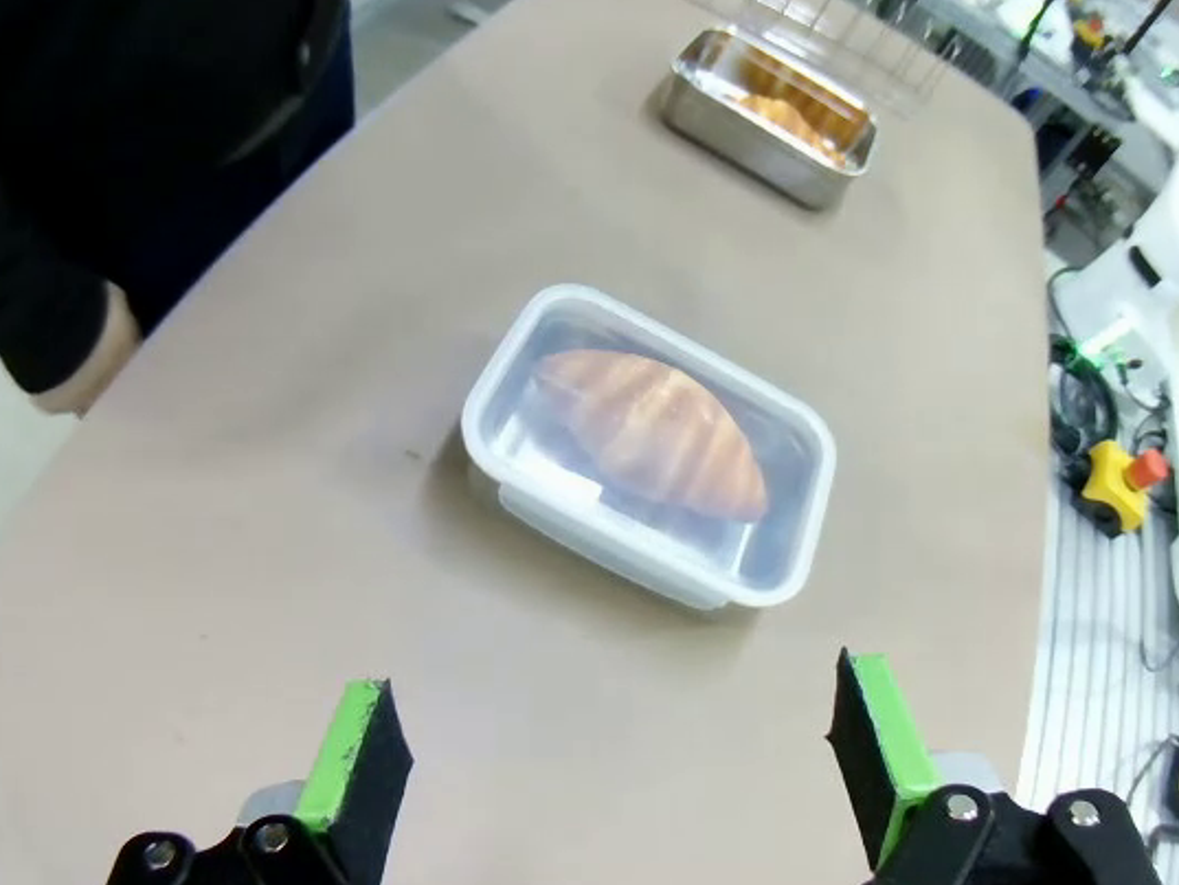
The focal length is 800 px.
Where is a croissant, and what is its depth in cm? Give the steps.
Location: (655, 431)
Opposite edges: (533, 376), (763, 480)
Span in pixels = sqrt((763 - 533)^2 + (480 - 376)^2) = 252 px
Real span: about 13.9 cm
Distance = focal length * real span / span in pixels = 800 * 13.9 / 252 = 44.1 cm
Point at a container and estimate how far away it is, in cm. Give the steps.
Location: (611, 451)
Opposite edges: (487, 367), (815, 544)
Span in pixels = sqrt((815 - 487)^2 + (544 - 367)^2) = 373 px
Real span: about 19.3 cm
Distance = focal length * real span / span in pixels = 800 * 19.3 / 373 = 41.4 cm
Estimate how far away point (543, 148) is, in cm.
57.6
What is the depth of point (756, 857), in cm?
37.1
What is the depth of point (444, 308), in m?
0.48
